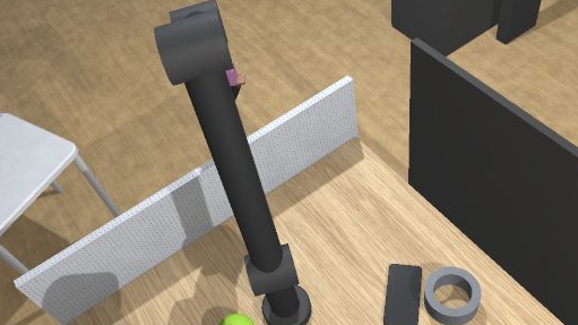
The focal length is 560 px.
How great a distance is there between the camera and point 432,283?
1146 mm

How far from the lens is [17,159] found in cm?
189.9

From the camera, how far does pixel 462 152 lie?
1.465 metres

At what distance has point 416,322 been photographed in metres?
1.141

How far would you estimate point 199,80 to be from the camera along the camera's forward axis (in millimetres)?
782

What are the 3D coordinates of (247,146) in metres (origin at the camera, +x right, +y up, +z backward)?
(-0.065, 0.024, -0.878)

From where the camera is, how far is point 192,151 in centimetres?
242.5

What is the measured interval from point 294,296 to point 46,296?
0.538 meters

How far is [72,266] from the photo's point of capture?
1190 mm

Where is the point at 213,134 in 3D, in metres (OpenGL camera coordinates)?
(-0.112, 0.041, -0.837)

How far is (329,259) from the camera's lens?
1273mm

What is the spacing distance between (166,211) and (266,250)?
356 mm

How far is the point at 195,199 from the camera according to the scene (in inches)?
50.64

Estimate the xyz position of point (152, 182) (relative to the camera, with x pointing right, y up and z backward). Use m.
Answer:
(-0.572, -0.085, -2.350)
